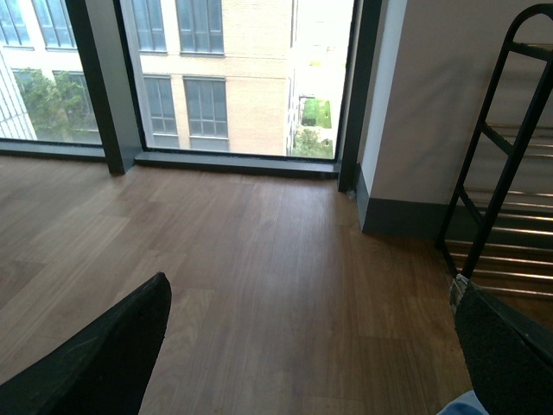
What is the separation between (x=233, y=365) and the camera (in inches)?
25.44

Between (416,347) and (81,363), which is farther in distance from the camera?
(416,347)

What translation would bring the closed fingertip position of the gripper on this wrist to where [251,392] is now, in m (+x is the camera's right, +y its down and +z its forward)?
(-0.053, 0.293, 0.499)

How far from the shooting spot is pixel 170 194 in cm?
122.1

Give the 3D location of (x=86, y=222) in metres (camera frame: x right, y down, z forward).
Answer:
(-0.578, 0.031, 1.047)

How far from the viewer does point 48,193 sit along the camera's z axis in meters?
1.216

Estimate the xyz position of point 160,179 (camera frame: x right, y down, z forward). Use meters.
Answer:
(-0.447, -0.127, 1.327)

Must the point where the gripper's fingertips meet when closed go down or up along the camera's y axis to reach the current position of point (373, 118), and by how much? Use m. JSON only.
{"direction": "up", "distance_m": 0.301}

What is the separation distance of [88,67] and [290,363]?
1.161m

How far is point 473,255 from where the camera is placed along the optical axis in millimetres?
737

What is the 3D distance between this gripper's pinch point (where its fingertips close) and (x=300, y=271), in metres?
0.773

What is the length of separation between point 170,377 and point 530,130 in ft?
2.487

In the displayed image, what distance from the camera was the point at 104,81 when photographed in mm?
1192

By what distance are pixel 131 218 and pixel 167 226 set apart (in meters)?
0.134

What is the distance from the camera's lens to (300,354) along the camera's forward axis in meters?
0.664

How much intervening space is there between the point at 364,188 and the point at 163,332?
1.030 meters

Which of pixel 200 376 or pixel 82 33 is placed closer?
pixel 200 376

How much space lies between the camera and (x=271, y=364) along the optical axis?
649mm

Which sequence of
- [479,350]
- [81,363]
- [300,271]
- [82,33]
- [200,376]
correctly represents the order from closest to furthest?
[81,363] < [479,350] < [200,376] < [300,271] < [82,33]

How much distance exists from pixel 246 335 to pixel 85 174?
1.038m

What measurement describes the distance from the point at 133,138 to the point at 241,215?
64.1 cm

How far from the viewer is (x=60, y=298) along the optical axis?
781 millimetres

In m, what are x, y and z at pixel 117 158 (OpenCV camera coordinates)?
(-0.625, -0.211, 1.348)

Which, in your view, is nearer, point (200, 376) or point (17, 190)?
point (200, 376)

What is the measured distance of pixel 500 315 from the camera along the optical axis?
80 millimetres

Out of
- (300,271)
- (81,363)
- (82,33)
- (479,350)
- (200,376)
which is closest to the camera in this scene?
(81,363)

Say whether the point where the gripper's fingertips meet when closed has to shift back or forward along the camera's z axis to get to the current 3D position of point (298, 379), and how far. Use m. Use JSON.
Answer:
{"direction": "forward", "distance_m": 0.522}
